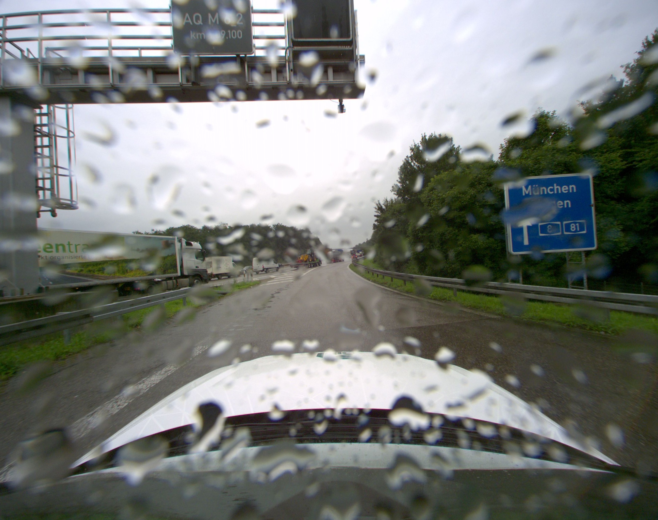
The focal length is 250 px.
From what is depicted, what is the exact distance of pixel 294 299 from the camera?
982cm

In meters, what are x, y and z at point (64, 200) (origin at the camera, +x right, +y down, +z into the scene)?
(-7.39, -1.56, 6.77)

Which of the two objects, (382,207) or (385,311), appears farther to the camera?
(382,207)

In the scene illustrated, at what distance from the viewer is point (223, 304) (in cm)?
935

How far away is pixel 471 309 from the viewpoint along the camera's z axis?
6.95 metres

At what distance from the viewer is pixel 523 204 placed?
7.36 metres

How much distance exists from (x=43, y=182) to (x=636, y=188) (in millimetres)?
28942

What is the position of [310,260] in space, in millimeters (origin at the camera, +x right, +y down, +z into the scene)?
(-4465, 353, 46859)

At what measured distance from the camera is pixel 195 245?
19676mm

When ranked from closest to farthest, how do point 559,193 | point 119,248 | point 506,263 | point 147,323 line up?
1. point 147,323
2. point 559,193
3. point 506,263
4. point 119,248

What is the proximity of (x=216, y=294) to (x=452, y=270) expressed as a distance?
12043mm

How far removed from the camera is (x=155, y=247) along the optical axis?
16303 mm

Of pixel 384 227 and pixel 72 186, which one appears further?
pixel 384 227

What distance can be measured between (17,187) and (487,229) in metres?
16.5

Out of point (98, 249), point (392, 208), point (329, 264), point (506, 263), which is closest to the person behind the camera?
point (506, 263)

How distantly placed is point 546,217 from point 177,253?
2076 cm

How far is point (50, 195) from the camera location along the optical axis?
6298mm

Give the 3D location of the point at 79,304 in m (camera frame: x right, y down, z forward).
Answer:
(-6.63, 1.18, 6.41)

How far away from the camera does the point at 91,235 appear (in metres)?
13.0

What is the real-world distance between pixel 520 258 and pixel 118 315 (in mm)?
15871

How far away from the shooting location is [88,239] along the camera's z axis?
42.3 feet

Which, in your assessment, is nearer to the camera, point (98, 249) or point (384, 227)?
point (98, 249)

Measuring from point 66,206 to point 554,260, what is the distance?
57.6ft
